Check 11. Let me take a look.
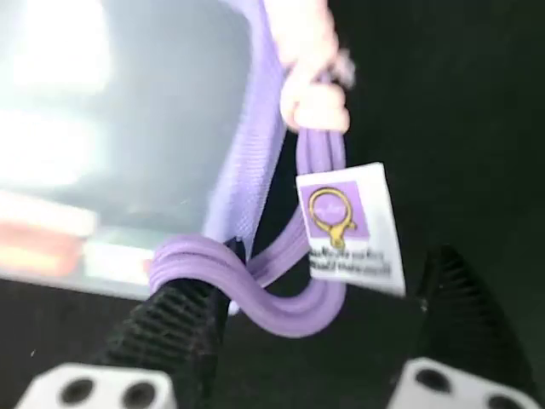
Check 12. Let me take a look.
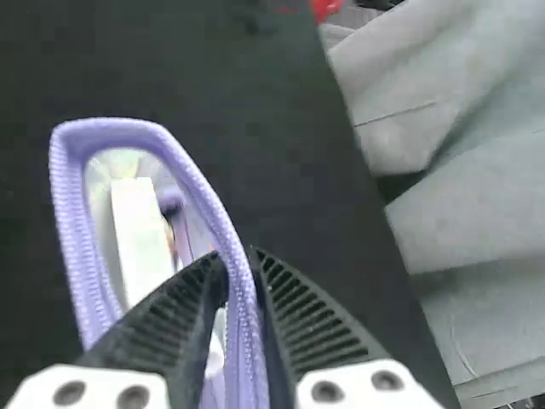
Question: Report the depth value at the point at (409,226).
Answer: Around 55.3 cm.

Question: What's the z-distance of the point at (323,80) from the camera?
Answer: Approximately 53.6 cm.

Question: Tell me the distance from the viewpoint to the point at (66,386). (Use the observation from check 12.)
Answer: 7.5 cm, roughly.

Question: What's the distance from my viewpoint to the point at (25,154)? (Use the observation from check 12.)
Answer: Approximately 32.5 cm.

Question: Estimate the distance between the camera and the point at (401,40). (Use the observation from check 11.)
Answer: 17.3 cm from the camera.

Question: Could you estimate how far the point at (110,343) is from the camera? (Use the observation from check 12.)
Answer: About 8.9 cm.

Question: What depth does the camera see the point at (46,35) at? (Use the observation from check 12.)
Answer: About 36.6 cm from the camera.

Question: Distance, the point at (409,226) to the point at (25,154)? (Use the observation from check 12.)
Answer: It comes to 46.8 cm.

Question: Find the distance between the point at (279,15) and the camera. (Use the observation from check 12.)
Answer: 53.4 cm from the camera.

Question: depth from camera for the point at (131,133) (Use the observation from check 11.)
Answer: Around 19.1 cm.

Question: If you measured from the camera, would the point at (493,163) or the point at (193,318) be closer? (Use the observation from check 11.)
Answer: Looks like the point at (193,318).

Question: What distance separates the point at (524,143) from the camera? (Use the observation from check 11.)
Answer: It's roughly 19.0 cm from the lens.

